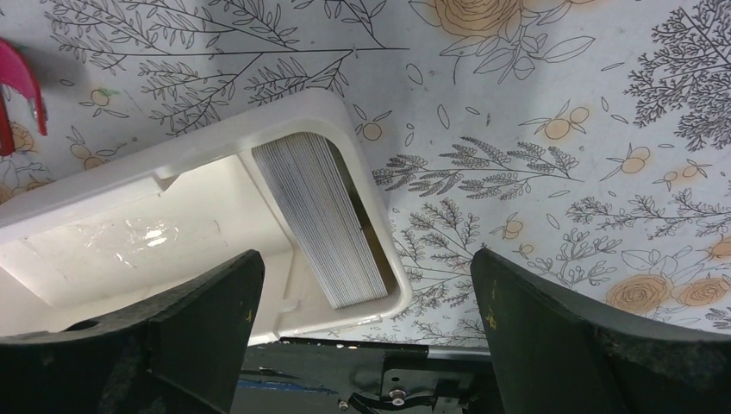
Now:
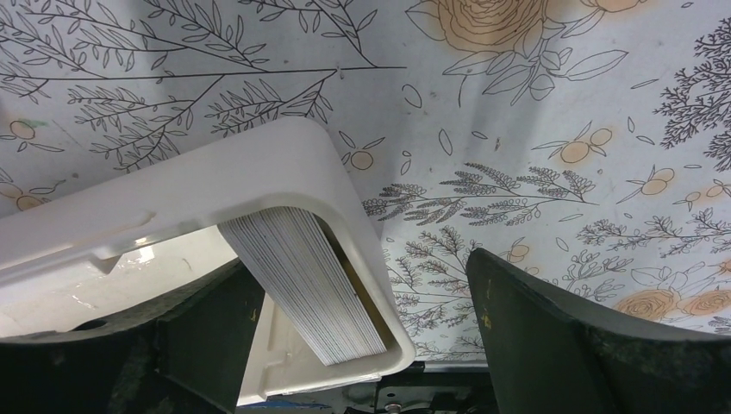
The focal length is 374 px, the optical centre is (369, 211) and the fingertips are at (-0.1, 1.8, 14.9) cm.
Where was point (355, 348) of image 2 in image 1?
[360, 291]
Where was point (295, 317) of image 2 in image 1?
[309, 251]
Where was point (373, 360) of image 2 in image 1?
[376, 305]
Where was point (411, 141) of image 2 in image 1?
[414, 114]
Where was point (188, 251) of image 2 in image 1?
[219, 213]
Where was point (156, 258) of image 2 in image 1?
[191, 220]
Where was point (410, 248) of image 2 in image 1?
[414, 220]
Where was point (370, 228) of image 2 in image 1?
[378, 194]
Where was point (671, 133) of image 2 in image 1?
[641, 113]
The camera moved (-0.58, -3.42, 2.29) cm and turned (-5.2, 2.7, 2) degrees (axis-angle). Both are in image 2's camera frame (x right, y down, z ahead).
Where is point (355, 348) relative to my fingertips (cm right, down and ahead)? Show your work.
Same point in image 1: (360, 291)
Lens distortion: small
Without the rotation = (360, 291) rotated by (5.2, -2.7, -2) degrees = (345, 257)
Parallax in y = 257 − 348 = -91 px
Pixels from centre = 257 − 211 = 46 px
Depth = (focal length × move down − pixels from centre × move ahead) / parallax = (374 × (-3.42) − 46 × 2.29) / (-91) = (-1279.08 − 105.34) / (-91) = -1384.42 / (-91) = 15.2 cm
Right of the camera = (x − centre x) × depth / focal length = (355 − 369) × 15.2 / 374 = -0.6 cm
Down from the camera = (y − centre y) × depth / focal length = (348 − 211) × 15.2 / 374 = 5.6 cm
Offset = (right, down, depth) − fingertips = (-0.6, 5.6, 15.2) − (-0.1, 1.8, 14.9) = (-0.5, 3.8, 0.3) cm
Between the fingers? no
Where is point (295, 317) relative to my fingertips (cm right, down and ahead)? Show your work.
Same point in image 1: (309, 251)
Lens distortion: small
Without the rotation = (309, 251) rotated by (5.2, -2.7, -2) degrees = (292, 219)
Parallax in y = 219 − 317 = -98 px
Pixels from centre = 219 − 211 = 8 px
Depth = (focal length × move down − pixels from centre × move ahead) / parallax = (374 × (-3.42) − 8 × 2.29) / (-98) = (-1279.08 − 18.32) / (-98) = -1297.4 / (-98) = 13.2 cm
Right of the camera = (x − centre x) × depth / focal length = (295 − 369) × 13.2 / 374 = -2.6 cm
Down from the camera = (y − centre y) × depth / focal length = (317 − 211) × 13.2 / 374 = 3.7 cm
Offset = (right, down, depth) − fingertips = (-2.6, 3.7, 13.2) − (-0.1, 1.8, 14.9) = (-2.5, 1.9, -1.7) cm
Between the fingers? maybe
